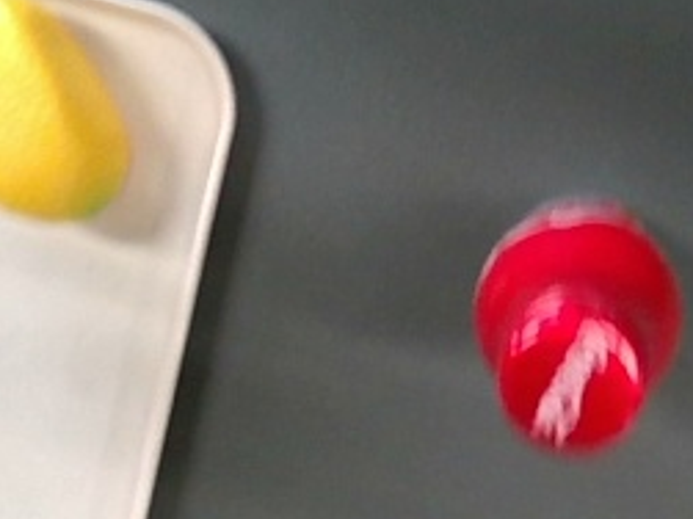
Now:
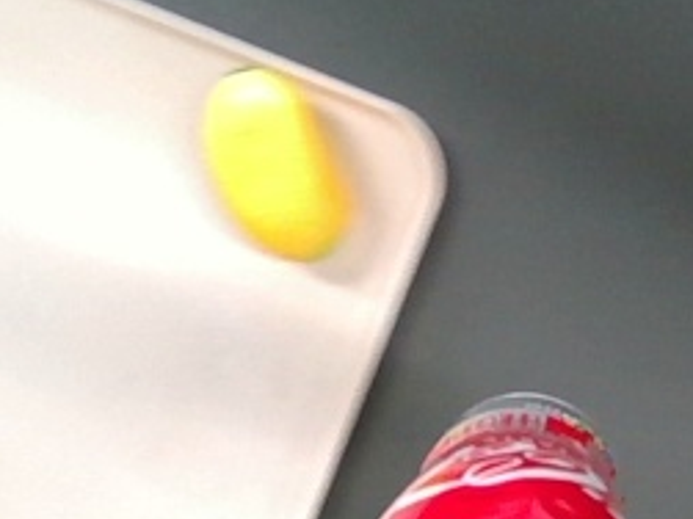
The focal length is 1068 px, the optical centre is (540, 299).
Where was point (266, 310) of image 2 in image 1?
[47, 286]
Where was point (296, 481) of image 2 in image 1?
[118, 492]
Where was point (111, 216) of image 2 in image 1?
out of view
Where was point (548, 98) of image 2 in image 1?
out of view
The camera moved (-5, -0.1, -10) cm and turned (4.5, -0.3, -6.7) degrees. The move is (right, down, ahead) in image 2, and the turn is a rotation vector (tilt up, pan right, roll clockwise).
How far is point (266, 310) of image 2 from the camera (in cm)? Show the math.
Match in image 1: (47, 286)
Lens distortion: small
With the camera's turn undone = (47, 286) rotated by (-4.5, 0.3, 6.7) degrees = (54, 313)
Shift in x = 54 - 266 = -212 px
Pixels from centre = 54 - 540 = -486 px
Depth = (focal length × move right - pixels from centre × move ahead) / shift = (1068 × (-5) - (-486) × (-10)) / (-212) = (-5340 - 4860) / (-212) = -10200 / (-212) = 48.1 cm
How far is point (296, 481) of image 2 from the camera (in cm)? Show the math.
Match in image 1: (118, 492)
Lens distortion: small
With the camera's turn undone = (118, 492) rotated by (-4.5, 0.3, 6.7) degrees = (93, 528)
Shift in x = 93 - 296 = -203 px
Pixels from centre = 93 - 540 = -447 px
Depth = (focal length × move right - pixels from centre × move ahead) / shift = (1068 × (-5) - (-447) × (-10)) / (-203) = (-5340 - 4470) / (-203) = -9810 / (-203) = 48.3 cm
